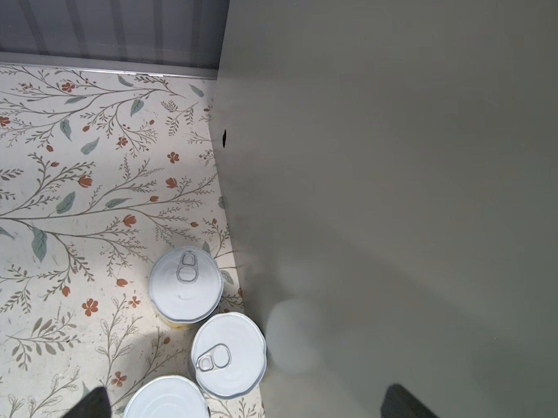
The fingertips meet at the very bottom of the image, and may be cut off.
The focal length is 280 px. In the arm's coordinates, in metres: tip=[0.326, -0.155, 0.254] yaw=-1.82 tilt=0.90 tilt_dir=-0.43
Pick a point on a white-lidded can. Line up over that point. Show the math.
White-lidded can: at (228, 346)
Spot straight below the gripper: (199, 386)
Offset right in the picture ~ 0.027 m
Offset up in the picture ~ 0.033 m
Picture right, in the arm's axes = (cos(yaw), sin(yaw)) = (cos(-1.82), sin(-1.82)) = (-0.247, -0.969)
Picture up, in the arm's axes = (-sin(yaw), cos(yaw)) = (0.969, -0.247)
Move = offset right * picture right + offset up * picture up = 0.027 * (-0.247, -0.969) + 0.033 * (0.969, -0.247) = (0.025, -0.034) m
New position = tip + move = (0.326, -0.155) + (0.025, -0.034) = (0.351, -0.189) m
Distance to move = sqrt(0.025**2 + (-0.034)**2) = 0.042 m
Lined up to begin with (within 0.02 m)? 0.042 >= 0.02, so no
